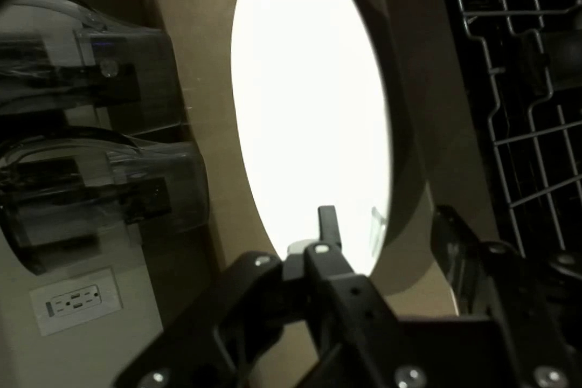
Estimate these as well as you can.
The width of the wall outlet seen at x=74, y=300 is 7.8 centimetres.
